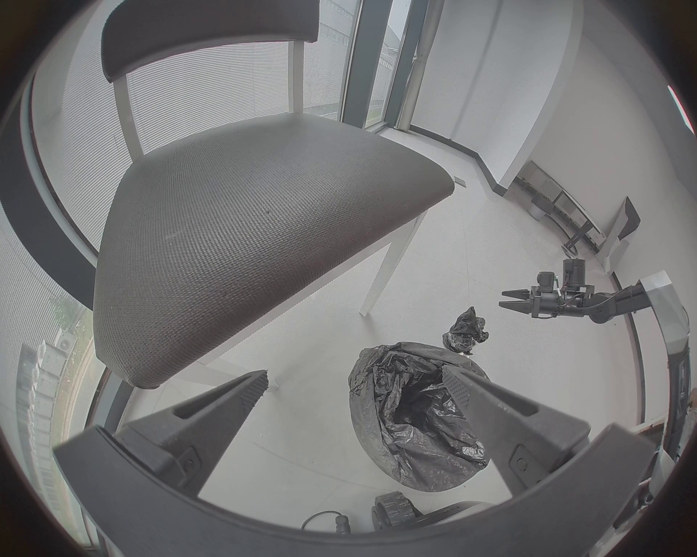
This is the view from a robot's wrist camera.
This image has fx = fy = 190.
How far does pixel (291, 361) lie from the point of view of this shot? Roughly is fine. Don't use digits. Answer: four hundred fifty-eight millimetres
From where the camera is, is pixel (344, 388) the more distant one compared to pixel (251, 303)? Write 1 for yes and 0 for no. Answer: 1
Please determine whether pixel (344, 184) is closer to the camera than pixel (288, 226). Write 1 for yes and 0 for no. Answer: 0
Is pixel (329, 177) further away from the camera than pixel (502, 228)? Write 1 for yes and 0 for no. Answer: 0
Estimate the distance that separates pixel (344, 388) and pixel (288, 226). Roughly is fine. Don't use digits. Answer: four hundred fifty-four millimetres
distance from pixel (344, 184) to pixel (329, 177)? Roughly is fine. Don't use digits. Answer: sixteen millimetres
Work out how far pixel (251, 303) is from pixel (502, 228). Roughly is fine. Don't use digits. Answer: one thousand four hundred ninety-five millimetres
